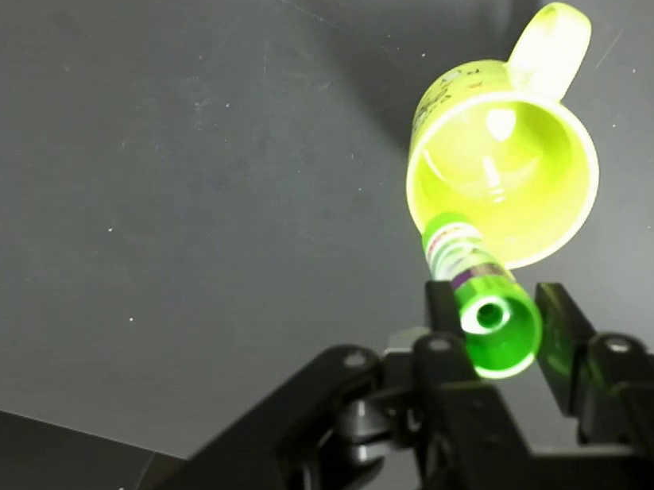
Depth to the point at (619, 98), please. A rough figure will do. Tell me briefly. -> That's 32 centimetres.
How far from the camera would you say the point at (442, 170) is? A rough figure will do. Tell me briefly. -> Roughly 34 centimetres.
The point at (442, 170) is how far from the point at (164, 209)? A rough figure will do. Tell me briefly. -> ~18 centimetres
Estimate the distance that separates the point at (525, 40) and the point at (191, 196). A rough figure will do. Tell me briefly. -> The distance is about 22 centimetres.
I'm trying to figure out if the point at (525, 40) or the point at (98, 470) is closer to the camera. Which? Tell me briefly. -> The point at (525, 40) is in front.
